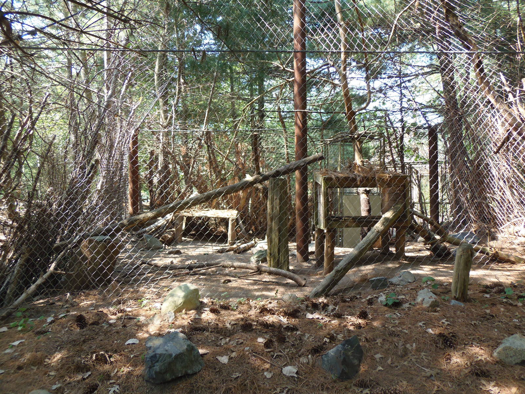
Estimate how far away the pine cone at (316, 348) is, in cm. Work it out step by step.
Edges: (309, 352), (326, 346)
Actual size ≈ 9.5 cm
Size in the image = √((326 − 309)² + (352 − 346)²) = 18 px
Focal length ≈ 360 px
Distance from the camera = focal length × actual size / size in the image = 360 × 9.5 / 18 = 190.0 cm
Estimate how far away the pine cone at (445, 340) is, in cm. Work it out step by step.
Edges: (437, 340), (457, 340)
Actual size ≈ 12.0 cm
Size in the image = 457 − 437 = 20 px
Distance from the camera = focal length × actual size / size in the image = 360 × 12.0 / 20 = 216.0 cm
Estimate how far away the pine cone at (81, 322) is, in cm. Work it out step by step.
Edges: (81, 313), (81, 329)
Actual size ≈ 9.5 cm
Size in the image = 329 − 313 = 16 px
Distance from the camera = focal length × actual size / size in the image = 360 × 9.5 / 16 = 213.8 cm
